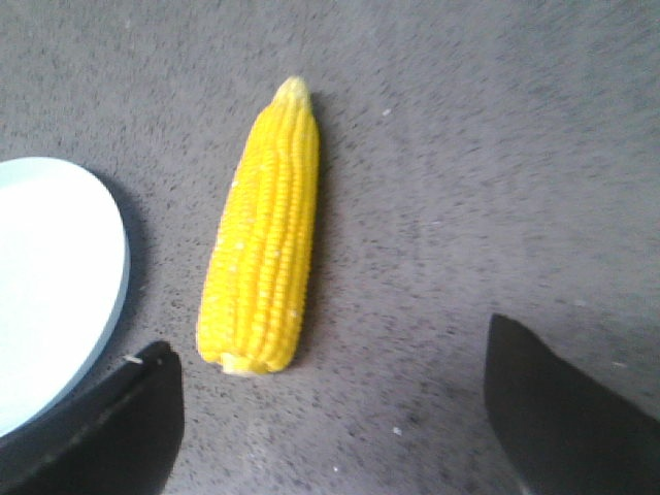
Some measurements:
Given that the plate @ (65,257) won't move, must the corn go left or right to reach it?
Answer:
Left.
Is the corn too wide to go between the gripper's fingers at their full opening of 3 cm?
Answer:
Yes.
